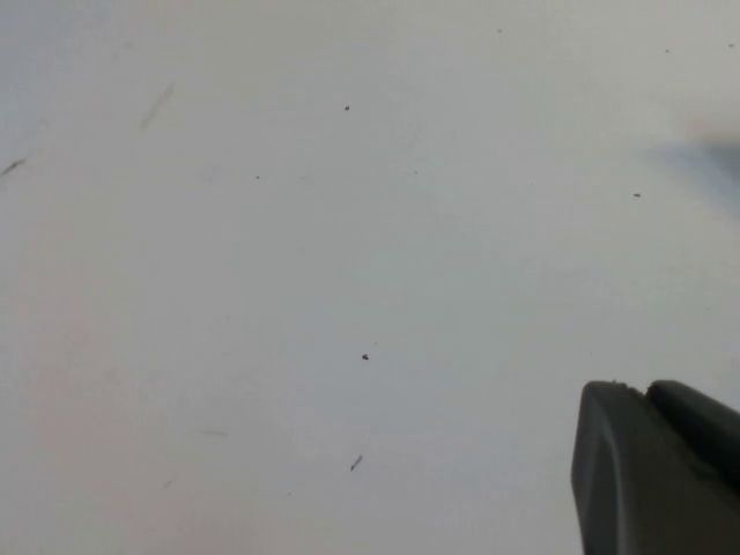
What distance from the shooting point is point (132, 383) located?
0.264 meters

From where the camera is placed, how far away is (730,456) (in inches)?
3.39

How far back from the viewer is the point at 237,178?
0.317 metres

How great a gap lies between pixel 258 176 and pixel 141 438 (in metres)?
0.127

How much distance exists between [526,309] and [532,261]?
0.023 m

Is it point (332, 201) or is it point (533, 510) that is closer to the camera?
point (533, 510)

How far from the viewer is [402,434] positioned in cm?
24.2

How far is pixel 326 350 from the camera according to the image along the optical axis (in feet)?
0.864

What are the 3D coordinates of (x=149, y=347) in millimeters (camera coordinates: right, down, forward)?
(-84, 24, 272)

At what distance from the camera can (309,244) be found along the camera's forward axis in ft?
0.960

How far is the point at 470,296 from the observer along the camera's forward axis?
27.0cm

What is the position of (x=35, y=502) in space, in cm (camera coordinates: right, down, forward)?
(-11.5, 7.5, 24.5)

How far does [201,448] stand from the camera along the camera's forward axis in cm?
24.8

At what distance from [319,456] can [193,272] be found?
0.324 ft

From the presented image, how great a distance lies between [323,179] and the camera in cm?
31.2

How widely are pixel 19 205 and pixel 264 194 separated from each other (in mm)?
113

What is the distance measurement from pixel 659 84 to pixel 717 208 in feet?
0.265

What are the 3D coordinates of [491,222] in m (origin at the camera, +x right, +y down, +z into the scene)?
(0.052, -0.027, 0.290)

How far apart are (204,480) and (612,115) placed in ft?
0.781
